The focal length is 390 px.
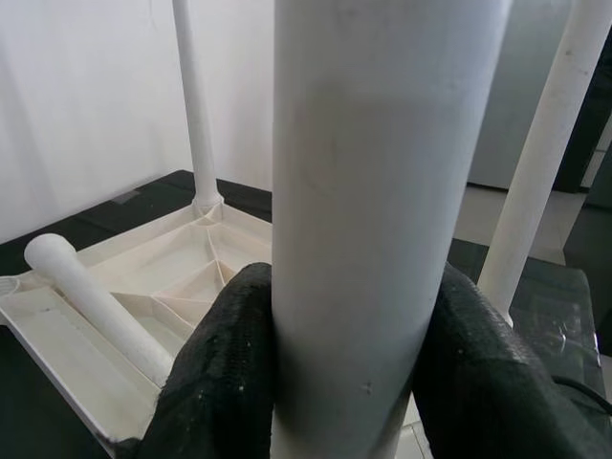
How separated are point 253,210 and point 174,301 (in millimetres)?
246

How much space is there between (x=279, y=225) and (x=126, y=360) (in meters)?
0.35

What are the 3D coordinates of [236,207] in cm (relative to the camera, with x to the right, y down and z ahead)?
(-12.5, -3.4, 64.5)

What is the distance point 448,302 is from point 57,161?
69.9cm

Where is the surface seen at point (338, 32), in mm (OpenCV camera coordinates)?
(4, -27, 53)

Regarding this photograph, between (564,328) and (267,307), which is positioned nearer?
(267,307)

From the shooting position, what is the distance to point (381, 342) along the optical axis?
0.06 meters

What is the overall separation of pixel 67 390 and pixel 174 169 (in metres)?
0.58

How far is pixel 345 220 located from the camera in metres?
0.06

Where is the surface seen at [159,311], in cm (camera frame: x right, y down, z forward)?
(-16.2, 8.8, 41.0)

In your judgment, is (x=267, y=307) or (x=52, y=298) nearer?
(x=267, y=307)

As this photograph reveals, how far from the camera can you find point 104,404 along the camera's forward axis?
12.41 inches

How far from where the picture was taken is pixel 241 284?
7.7 cm

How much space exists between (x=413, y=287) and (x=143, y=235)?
520 millimetres

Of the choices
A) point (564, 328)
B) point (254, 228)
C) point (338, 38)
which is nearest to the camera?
point (338, 38)

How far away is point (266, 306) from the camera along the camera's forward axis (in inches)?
2.87

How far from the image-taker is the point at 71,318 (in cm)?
38.7

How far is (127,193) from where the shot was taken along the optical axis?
2.248 ft

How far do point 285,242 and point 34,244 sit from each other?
47.1 cm

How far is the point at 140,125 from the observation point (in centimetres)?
72.8

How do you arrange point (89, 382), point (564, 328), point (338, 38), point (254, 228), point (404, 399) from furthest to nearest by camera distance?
point (254, 228)
point (564, 328)
point (89, 382)
point (404, 399)
point (338, 38)

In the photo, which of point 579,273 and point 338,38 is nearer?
point 338,38

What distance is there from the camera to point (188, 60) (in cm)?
46.0
